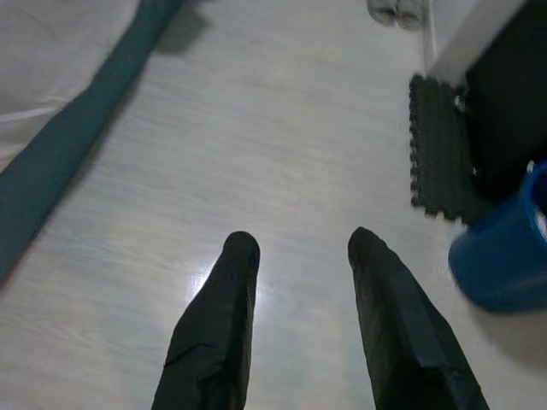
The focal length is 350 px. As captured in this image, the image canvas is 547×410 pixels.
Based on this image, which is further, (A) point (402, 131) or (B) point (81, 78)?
(A) point (402, 131)

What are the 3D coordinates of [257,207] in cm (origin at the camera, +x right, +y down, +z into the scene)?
(-4.7, 0.7, 82.9)

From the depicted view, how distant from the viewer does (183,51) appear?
1.019 m

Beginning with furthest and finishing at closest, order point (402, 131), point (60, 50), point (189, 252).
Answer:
point (402, 131), point (189, 252), point (60, 50)

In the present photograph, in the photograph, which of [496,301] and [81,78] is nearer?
[81,78]

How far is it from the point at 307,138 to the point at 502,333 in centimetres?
68.1

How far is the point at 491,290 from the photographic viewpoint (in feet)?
2.634

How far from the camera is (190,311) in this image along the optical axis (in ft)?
0.231

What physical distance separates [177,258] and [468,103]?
101.9 cm

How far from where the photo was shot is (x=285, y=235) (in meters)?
0.803

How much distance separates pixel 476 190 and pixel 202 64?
861 mm

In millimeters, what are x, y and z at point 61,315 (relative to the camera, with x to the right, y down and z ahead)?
(-404, 206, 645)

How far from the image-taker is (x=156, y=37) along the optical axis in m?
0.980

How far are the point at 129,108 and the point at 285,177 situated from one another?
0.443 metres

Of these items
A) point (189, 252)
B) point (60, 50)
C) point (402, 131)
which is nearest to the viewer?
point (60, 50)

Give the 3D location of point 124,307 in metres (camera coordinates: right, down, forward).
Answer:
(-0.295, 0.196, 0.668)

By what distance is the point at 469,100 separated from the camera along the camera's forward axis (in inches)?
44.16

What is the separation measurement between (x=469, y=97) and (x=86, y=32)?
109.2 centimetres

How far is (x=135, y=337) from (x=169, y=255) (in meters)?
0.171

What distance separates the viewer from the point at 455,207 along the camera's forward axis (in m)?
0.938

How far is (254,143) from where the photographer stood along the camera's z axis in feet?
3.003

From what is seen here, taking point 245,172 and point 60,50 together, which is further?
point 245,172

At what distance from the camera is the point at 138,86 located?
92.9 cm
